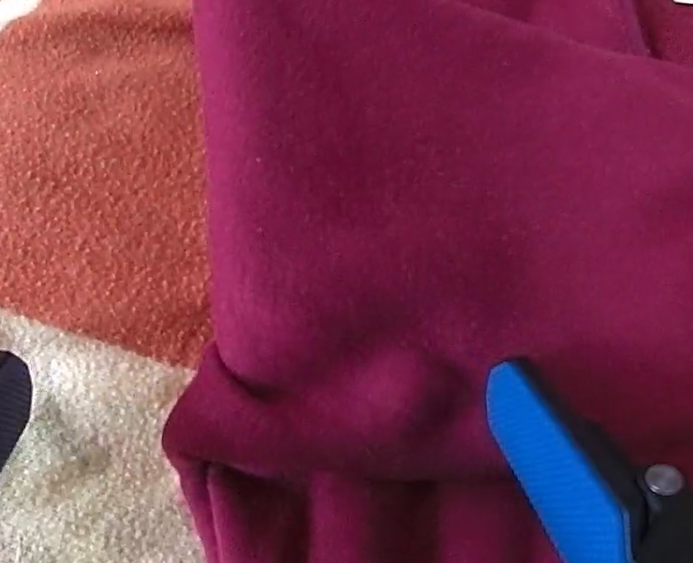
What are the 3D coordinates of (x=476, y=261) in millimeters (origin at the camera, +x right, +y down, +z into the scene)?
(32, -4, 133)

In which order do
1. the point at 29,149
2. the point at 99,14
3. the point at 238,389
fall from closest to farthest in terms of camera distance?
the point at 238,389 → the point at 29,149 → the point at 99,14

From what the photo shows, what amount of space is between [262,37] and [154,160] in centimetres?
4.8

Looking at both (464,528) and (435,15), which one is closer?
(464,528)

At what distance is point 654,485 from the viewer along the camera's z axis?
0.249 feet

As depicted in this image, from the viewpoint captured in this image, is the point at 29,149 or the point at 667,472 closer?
the point at 667,472

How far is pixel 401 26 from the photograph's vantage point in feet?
0.480

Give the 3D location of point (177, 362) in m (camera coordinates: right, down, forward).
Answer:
(-0.042, 0.021, 0.138)

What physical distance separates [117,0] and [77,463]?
0.151 m

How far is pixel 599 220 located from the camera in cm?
14.3

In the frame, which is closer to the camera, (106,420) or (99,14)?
(106,420)

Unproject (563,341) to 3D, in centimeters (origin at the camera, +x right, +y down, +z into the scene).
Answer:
(5.4, 1.6, 13.1)

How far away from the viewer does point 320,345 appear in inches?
4.73

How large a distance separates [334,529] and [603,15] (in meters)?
0.188

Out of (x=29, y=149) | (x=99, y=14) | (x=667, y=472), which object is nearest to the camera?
(x=667, y=472)

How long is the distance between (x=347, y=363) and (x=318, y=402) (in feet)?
0.035

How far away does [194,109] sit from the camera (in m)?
0.161

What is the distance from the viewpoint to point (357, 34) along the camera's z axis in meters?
0.142

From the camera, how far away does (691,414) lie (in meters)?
0.133

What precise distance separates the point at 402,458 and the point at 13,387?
0.274 ft

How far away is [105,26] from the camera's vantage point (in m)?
0.164

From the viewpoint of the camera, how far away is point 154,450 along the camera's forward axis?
0.429 feet

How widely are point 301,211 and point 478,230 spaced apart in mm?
45
